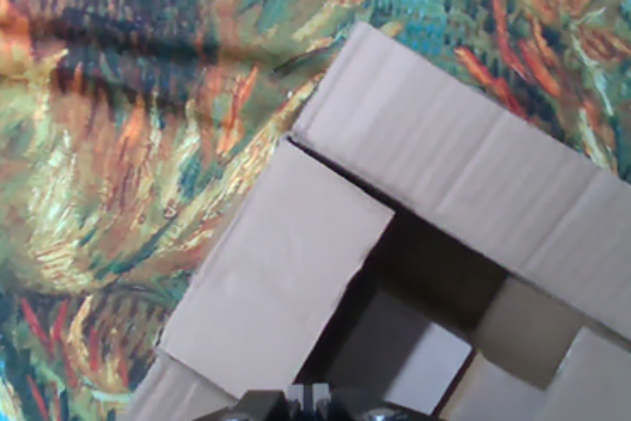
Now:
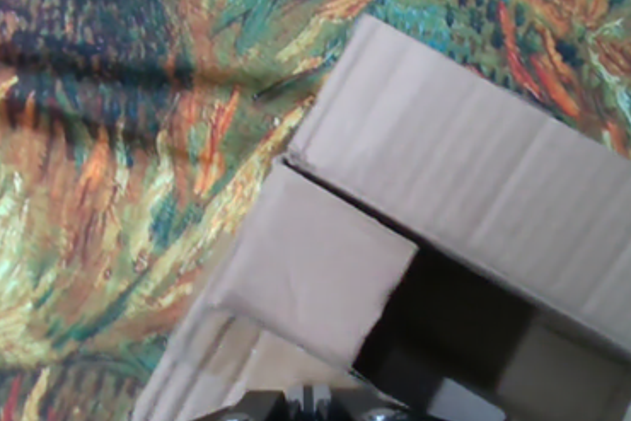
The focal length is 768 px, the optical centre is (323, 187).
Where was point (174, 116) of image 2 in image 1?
[201, 87]
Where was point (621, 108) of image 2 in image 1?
[598, 89]
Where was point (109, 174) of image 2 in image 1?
[145, 135]
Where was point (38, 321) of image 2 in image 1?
[83, 256]
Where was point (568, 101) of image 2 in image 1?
[551, 82]
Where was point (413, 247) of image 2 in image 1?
[391, 213]
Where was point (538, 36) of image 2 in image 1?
[526, 23]
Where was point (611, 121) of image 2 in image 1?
[588, 101]
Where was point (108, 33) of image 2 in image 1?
[145, 12]
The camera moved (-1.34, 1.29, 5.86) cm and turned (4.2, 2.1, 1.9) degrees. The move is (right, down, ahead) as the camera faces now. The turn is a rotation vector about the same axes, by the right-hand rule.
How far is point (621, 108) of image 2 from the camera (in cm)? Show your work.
In image 1: (598, 89)
Lens distortion: small
Without the rotation = (598, 89) rotated by (-4.2, -2.1, -1.9) degrees = (562, 138)
Parallax in x = 562 − 621 = -59 px
Pixels from centre = 562 − 323 = 239 px
Depth = (focal length × move right − pixels from centre × move ahead) ÷ parallax = (768 × (-1.34) − 239 × 5.86) ÷ (-59) = (-1029.12 − 1400.54) ÷ (-59) = -2429.66 ÷ (-59) = 41.2 cm
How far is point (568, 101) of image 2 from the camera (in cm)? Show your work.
In image 1: (551, 82)
Lens distortion: small
Without the rotation = (551, 82) rotated by (-4.2, -2.1, -1.9) degrees = (516, 133)
Parallax in x = 516 − 568 = -52 px
Pixels from centre = 516 − 323 = 193 px
Depth = (focal length × move right − pixels from centre × move ahead) ÷ parallax = (768 × (-1.34) − 193 × 5.86) ÷ (-52) = (-1029.12 − 1130.98) ÷ (-52) = -2160.1 ÷ (-52) = 41.5 cm
